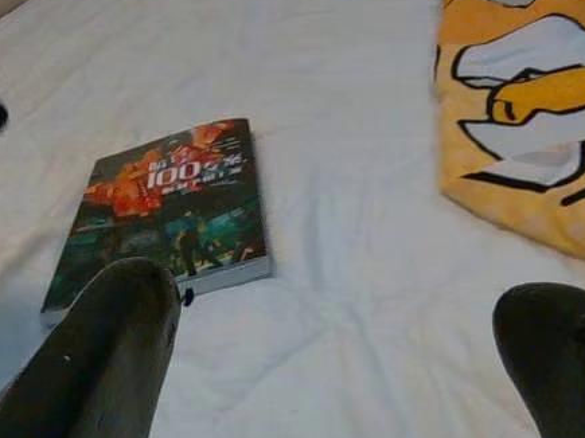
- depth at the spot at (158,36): 72.2 cm
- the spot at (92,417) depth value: 6.3 cm
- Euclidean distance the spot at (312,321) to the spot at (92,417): 23.1 cm
